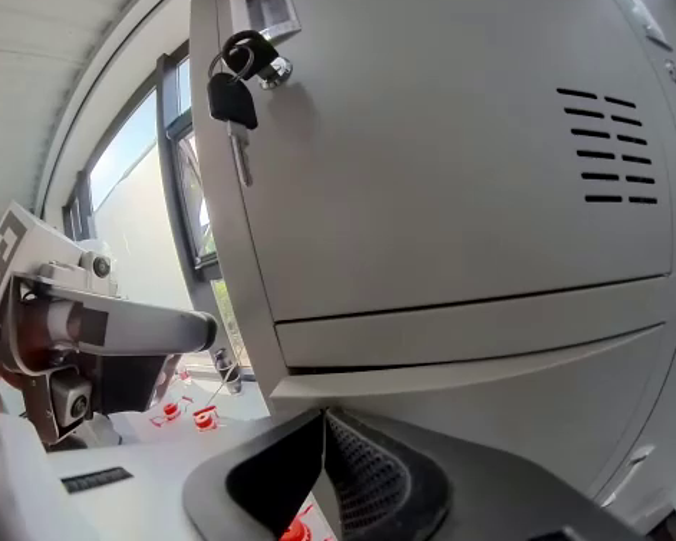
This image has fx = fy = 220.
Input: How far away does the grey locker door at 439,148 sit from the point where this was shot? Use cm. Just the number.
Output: 8.8
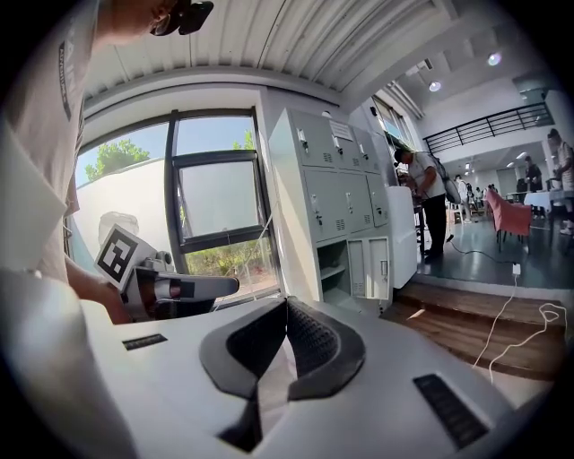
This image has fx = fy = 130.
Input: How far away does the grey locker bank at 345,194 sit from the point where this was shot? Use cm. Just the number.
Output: 85.3
